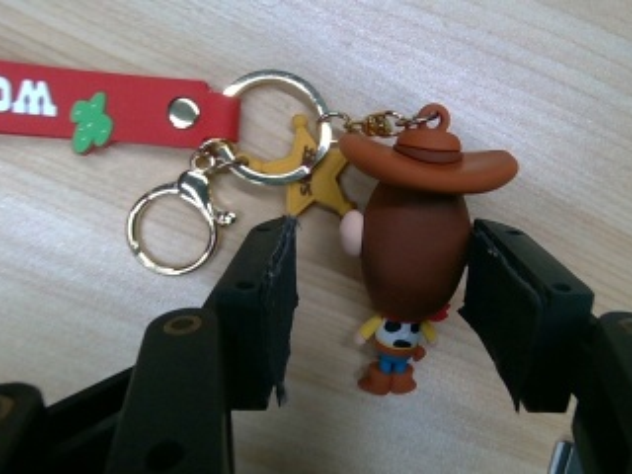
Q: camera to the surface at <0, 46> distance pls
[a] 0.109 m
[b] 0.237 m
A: a
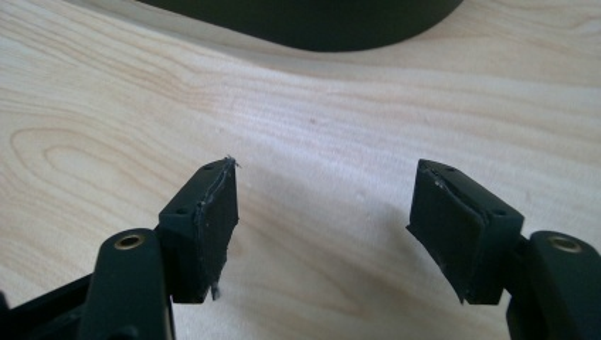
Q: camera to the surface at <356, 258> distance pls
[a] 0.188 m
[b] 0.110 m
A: b
